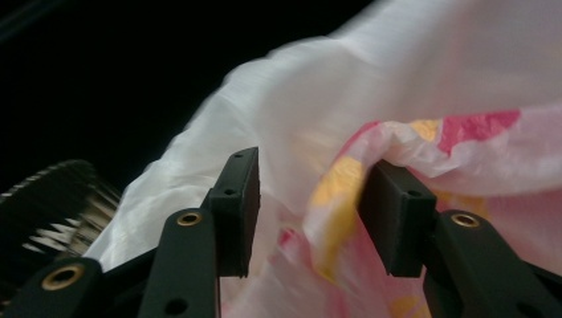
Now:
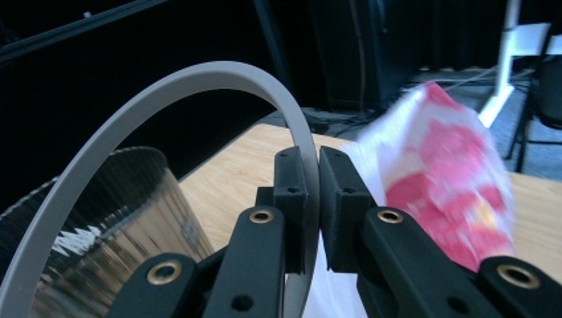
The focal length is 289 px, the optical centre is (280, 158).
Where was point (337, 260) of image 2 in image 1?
on the gripper
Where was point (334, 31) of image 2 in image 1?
out of view
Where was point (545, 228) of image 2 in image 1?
out of view
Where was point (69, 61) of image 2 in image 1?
out of view
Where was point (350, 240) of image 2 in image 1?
on the gripper
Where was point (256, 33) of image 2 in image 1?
out of view
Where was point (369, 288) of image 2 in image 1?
on the gripper
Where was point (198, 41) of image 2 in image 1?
out of view
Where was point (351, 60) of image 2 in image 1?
out of view
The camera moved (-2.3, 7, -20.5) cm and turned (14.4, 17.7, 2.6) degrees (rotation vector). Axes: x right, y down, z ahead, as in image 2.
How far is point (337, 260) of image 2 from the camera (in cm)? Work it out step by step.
Match in image 1: it moves with the camera, so can't triangulate
Depth ≈ 8.1 cm
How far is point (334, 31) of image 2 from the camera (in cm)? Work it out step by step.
Match in image 1: out of view, so can't triangulate
Depth ≈ 156.9 cm
